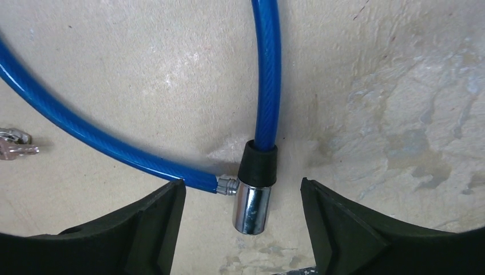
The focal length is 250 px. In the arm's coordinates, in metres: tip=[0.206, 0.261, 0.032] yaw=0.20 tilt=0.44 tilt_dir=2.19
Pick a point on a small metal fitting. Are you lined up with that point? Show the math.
Small metal fitting: at (227, 184)
Going straight down, the gripper lands at: (244, 195)
Error right in the picture ≈ -0.014 m
Error up in the picture ≈ 0.000 m
Picture right, in the arm's axes = (cos(yaw), sin(yaw)) = (cos(0.20), sin(0.20)) = (0.980, 0.199)
Picture up, in the arm's axes = (-sin(yaw), cos(yaw)) = (-0.199, 0.980)
Move = error right × picture right + error up × picture up = -0.014 × (0.980, 0.199) + 0.000 × (-0.199, 0.980) = (-0.014, -0.003) m
Target = tip + move = (0.206, 0.261) + (-0.014, -0.003) = (0.192, 0.258) m
Length of the move = √((-0.014)² + (-0.003)²) = 0.014 m
Lined up (within 0.02 m)? 0.014 < 0.02, so yes
